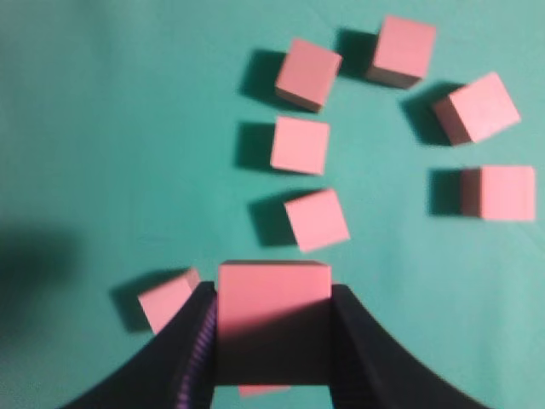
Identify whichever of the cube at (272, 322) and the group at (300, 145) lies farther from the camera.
the group
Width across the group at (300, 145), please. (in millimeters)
31 mm
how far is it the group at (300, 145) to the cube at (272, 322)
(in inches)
5.9 in
